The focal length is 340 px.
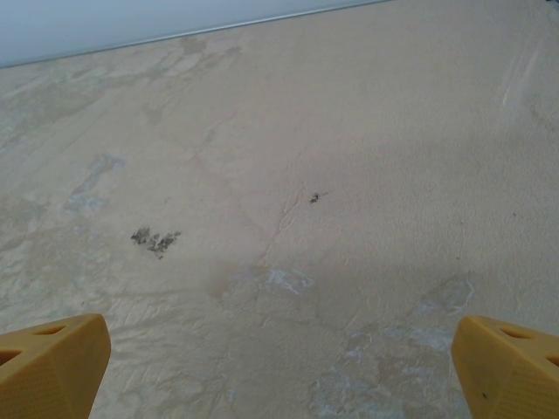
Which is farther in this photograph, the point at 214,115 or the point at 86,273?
the point at 214,115

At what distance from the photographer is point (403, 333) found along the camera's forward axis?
15.2 centimetres

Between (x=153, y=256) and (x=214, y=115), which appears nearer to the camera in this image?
(x=153, y=256)

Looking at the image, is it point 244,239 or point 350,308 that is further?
point 244,239

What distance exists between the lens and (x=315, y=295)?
0.170 m

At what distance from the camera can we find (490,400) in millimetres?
79

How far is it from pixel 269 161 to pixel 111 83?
0.212 m

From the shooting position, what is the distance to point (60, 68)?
37.9 cm

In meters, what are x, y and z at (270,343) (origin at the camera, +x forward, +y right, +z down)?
(0.159, -0.003, 0.063)

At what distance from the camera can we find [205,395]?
0.149 m

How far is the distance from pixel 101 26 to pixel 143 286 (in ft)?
1.403

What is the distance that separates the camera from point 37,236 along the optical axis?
8.88 inches

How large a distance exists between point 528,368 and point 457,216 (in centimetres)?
12.9

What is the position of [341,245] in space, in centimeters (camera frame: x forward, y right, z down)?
(18.5, 3.4, 2.1)

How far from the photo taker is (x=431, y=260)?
17.1cm

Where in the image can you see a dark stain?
(156, 238)

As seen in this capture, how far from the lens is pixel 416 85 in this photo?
0.258 meters

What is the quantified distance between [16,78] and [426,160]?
1.429ft
